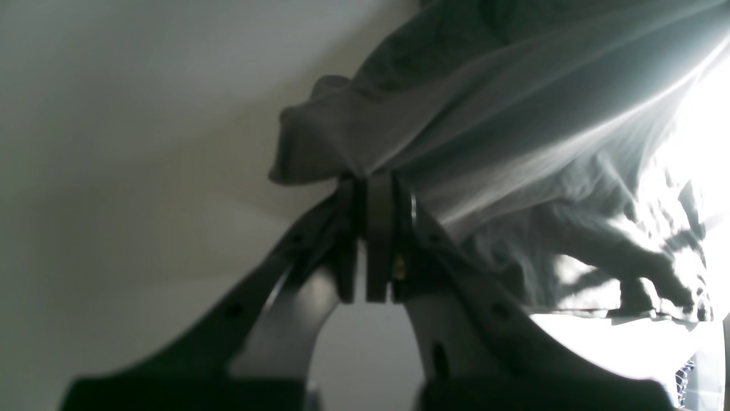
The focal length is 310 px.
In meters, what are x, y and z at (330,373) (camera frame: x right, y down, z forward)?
(-0.026, 0.104, 0.196)

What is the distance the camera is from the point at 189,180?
187mm

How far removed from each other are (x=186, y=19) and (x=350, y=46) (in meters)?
0.109

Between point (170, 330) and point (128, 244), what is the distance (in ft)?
0.180

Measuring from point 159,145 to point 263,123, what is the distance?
6.2cm

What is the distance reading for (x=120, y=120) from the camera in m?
0.182

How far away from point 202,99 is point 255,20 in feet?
0.224

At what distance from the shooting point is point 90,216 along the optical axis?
17.2 centimetres

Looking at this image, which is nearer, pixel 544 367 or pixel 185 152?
pixel 544 367

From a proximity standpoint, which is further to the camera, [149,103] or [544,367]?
[149,103]

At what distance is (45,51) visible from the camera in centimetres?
17.7

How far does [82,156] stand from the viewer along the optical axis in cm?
17.5

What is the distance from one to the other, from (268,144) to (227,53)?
6.7cm

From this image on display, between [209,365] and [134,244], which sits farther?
[134,244]

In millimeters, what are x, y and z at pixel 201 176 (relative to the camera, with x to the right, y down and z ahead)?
(-104, -20, 189)

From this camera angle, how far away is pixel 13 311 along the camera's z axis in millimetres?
158

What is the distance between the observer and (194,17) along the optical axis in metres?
0.202

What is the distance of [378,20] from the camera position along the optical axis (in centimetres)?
23.8

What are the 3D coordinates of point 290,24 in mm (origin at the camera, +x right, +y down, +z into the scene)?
(-57, -131, 218)

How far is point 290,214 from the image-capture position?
199 millimetres

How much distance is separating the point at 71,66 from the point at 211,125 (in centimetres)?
8.4
